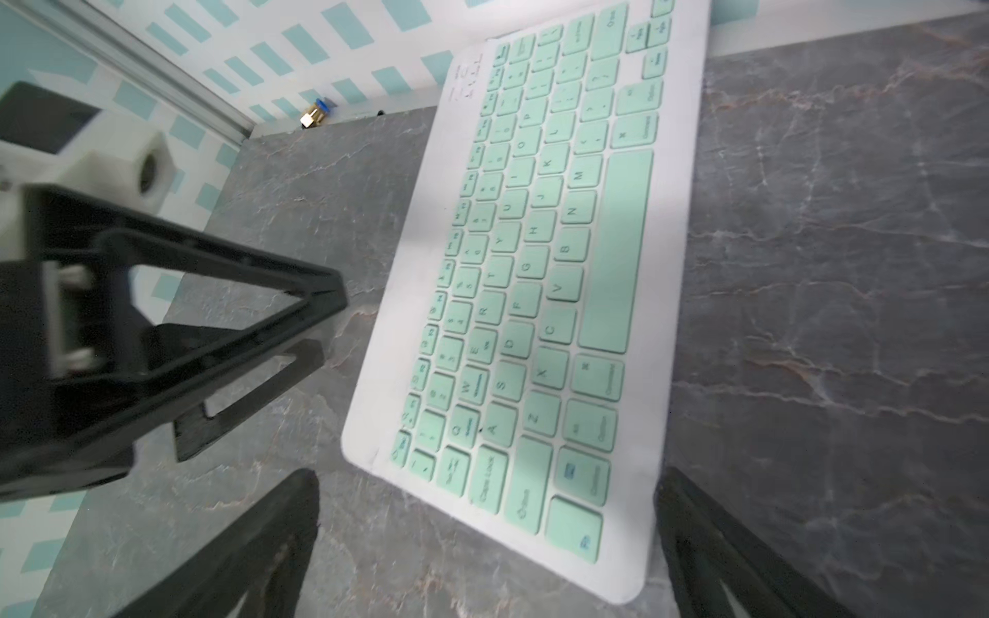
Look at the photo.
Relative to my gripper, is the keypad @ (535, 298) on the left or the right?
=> Right.
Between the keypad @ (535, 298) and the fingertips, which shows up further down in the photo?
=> The fingertips.
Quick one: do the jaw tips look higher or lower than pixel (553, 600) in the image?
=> Higher.
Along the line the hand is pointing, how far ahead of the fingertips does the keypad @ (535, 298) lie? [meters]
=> 0.080 meters.
